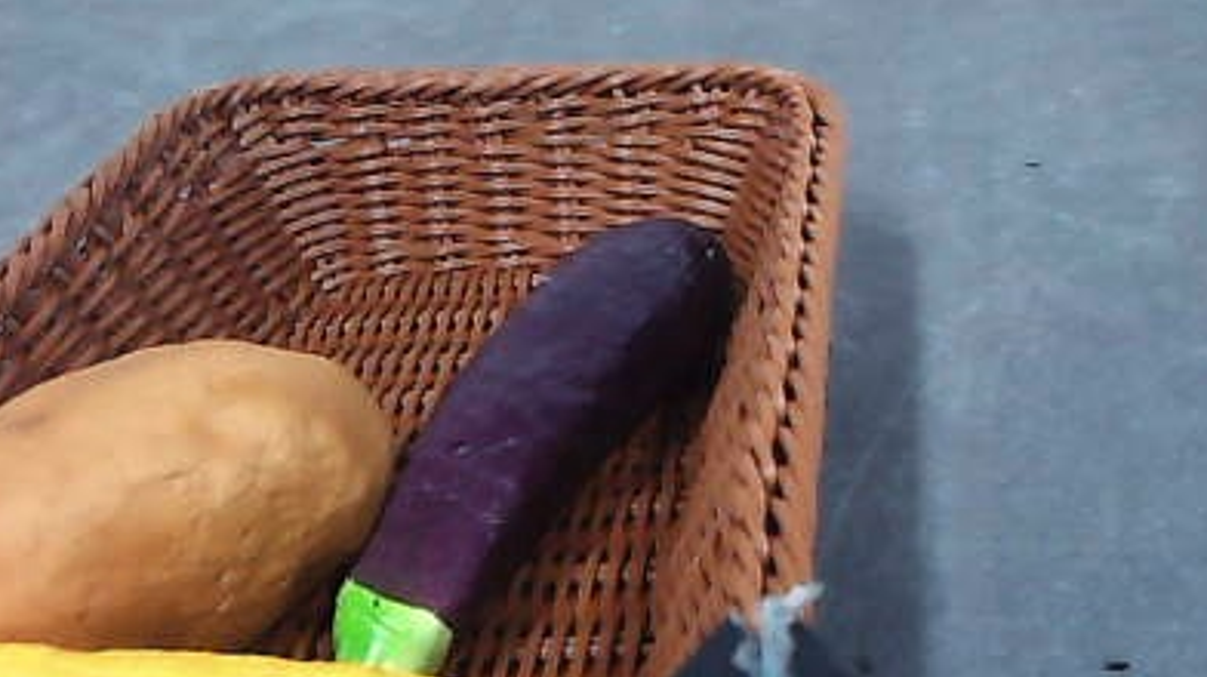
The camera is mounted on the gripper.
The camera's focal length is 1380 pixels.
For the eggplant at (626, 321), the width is 38 mm.
